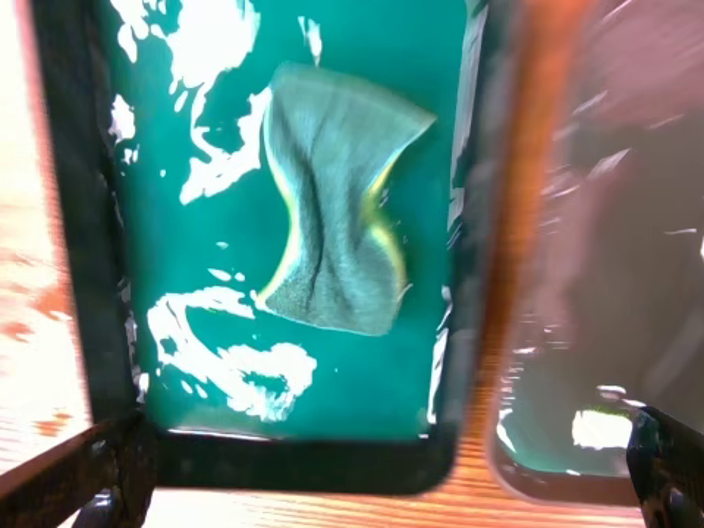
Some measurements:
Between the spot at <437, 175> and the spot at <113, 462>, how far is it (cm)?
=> Best guess: 19.2 cm.
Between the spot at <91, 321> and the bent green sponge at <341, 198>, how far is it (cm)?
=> Best guess: 13.8 cm.
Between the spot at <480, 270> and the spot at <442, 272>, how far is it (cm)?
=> Best guess: 2.1 cm.
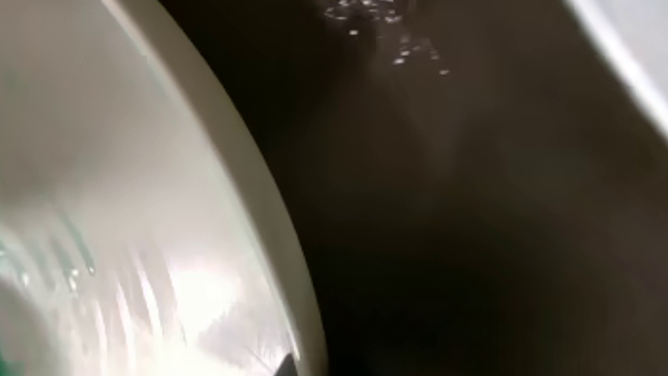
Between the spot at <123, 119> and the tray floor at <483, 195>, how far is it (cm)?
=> Best guess: 5.5 cm.
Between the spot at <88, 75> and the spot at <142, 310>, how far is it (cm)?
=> Best guess: 4.1 cm.
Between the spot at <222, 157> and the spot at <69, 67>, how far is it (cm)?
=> Best guess: 3.2 cm.
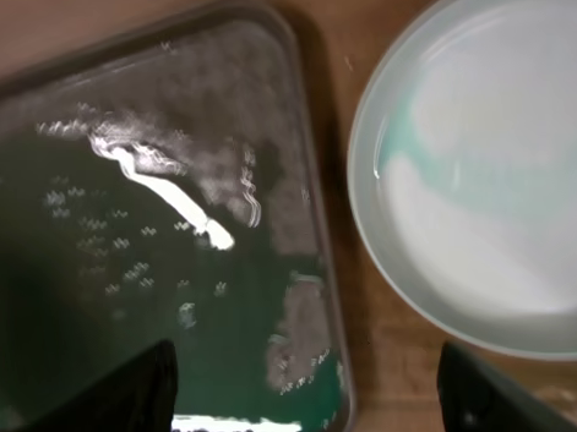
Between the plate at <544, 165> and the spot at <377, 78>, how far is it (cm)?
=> Best guess: 9.8 cm.
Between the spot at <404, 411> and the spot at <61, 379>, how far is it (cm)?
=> Best guess: 26.8 cm.
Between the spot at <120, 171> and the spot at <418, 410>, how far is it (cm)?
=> Best guess: 25.6 cm.
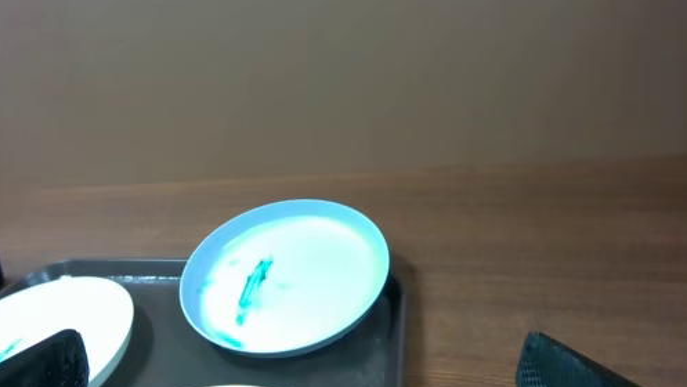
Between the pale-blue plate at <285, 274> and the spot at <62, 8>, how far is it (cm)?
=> Best guess: 49.0 cm.
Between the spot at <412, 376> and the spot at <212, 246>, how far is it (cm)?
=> Best guess: 22.5 cm.
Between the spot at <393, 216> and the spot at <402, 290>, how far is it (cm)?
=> Best guess: 15.0 cm.
